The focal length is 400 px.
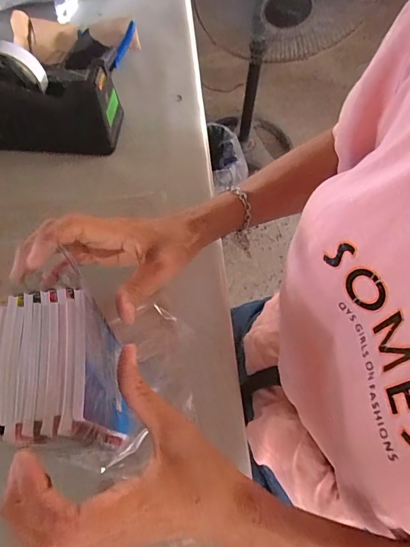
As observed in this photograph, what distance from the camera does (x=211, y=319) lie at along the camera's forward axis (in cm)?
39.9

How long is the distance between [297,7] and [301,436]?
804mm

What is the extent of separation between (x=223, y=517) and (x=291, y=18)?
0.89 m

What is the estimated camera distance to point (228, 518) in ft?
0.83

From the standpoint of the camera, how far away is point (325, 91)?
1.55 metres

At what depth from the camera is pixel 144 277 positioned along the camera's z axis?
0.30 meters

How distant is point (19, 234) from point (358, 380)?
14.16 inches

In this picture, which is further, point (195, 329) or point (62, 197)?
point (62, 197)

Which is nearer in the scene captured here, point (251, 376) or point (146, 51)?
point (251, 376)

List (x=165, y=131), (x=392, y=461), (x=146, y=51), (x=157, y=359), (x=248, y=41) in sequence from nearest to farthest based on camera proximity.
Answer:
(x=392, y=461), (x=157, y=359), (x=165, y=131), (x=146, y=51), (x=248, y=41)

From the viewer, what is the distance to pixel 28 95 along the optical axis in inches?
16.47

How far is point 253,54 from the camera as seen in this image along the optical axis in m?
1.01

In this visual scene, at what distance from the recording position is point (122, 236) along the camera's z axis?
0.30 meters

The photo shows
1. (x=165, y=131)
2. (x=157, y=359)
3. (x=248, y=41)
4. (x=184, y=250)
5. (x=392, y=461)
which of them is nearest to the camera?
(x=392, y=461)

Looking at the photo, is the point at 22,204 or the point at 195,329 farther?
the point at 22,204

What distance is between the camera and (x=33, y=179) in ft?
1.51

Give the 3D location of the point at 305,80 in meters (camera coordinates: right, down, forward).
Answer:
(0.365, -0.731, 1.504)

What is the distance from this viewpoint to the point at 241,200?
36.7 centimetres

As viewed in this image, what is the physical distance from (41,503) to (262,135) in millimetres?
1550

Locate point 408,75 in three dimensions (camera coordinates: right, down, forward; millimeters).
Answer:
(126, -127, 262)

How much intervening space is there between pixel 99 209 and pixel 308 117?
52.91 inches

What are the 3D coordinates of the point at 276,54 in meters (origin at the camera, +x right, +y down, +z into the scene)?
(0.171, -0.554, 0.994)

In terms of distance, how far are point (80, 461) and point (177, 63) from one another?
0.51 metres
